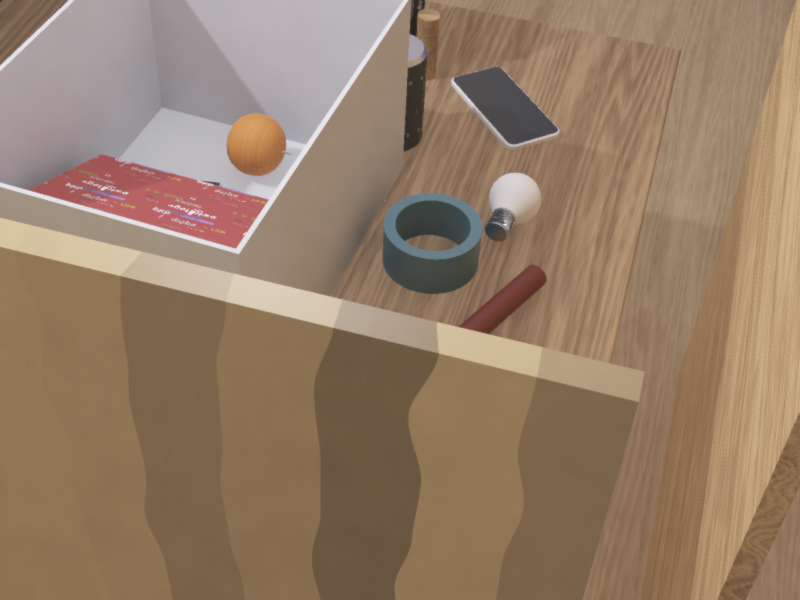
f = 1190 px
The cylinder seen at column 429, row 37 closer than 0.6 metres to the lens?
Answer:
no
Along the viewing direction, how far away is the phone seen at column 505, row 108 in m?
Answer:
about 1.41 metres
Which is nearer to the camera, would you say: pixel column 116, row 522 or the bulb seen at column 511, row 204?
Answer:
pixel column 116, row 522
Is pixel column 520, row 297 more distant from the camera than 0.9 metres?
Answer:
yes
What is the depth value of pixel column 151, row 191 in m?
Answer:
about 1.17 metres
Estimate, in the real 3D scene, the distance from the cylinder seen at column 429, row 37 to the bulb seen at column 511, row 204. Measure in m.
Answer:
about 0.29 metres
